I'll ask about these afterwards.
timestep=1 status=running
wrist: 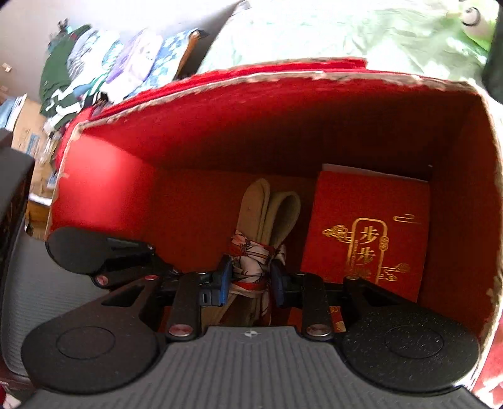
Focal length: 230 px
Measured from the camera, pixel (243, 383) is 4 cm away.
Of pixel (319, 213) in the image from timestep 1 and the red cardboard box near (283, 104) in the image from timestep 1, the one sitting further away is pixel (319, 213) in the image from timestep 1.
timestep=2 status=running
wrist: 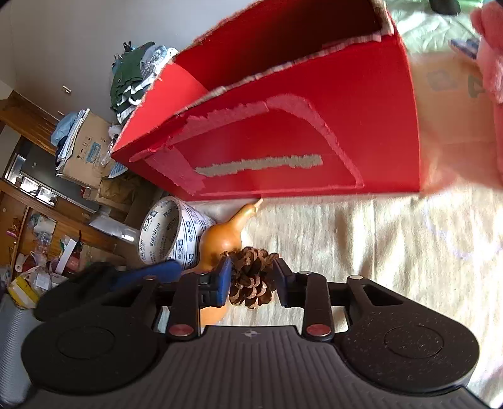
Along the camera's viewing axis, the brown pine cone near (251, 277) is 13 cm out.
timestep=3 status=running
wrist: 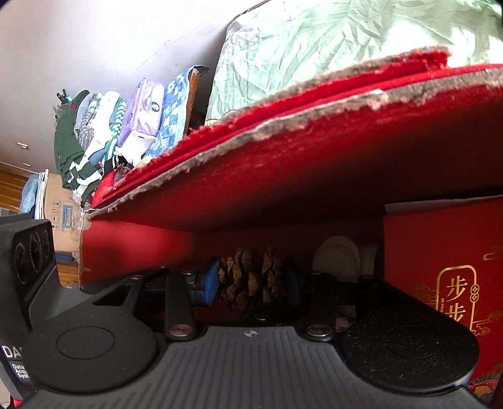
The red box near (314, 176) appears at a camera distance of 8 cm.
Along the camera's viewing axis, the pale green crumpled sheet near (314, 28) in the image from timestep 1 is 25 cm out.
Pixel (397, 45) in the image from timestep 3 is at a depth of 15 cm.
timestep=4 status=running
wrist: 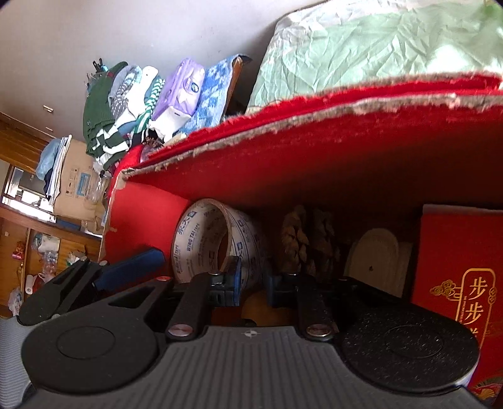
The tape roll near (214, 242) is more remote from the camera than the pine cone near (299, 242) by 10 cm.
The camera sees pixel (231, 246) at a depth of 16 cm.
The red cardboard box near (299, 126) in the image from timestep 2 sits 13 cm from the camera.
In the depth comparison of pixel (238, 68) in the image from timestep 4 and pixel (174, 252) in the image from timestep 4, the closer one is pixel (174, 252) in the image from timestep 4.
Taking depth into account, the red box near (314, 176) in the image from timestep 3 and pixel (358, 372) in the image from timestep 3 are 6 cm apart.
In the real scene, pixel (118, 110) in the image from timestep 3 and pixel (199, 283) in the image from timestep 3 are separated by 60 cm, point to point.
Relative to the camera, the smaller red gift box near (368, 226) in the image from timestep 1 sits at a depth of 13 cm.
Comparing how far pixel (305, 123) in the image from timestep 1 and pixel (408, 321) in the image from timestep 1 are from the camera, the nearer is pixel (408, 321) in the image from timestep 1.
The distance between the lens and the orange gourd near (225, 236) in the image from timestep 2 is 22 cm.
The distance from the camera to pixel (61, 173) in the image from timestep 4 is 80 cm.
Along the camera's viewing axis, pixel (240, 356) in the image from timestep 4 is 5 cm out.
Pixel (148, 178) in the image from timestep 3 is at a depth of 9 cm.
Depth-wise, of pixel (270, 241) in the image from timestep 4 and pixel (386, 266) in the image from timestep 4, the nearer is pixel (386, 266) in the image from timestep 4.
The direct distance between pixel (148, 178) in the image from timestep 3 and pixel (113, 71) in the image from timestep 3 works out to 64 cm.
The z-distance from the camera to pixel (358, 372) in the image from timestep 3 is 4 cm.
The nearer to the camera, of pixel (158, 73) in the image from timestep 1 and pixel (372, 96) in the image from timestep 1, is pixel (372, 96) in the image from timestep 1.
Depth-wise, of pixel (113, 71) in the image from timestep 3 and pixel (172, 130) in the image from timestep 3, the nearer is pixel (172, 130) in the image from timestep 3.
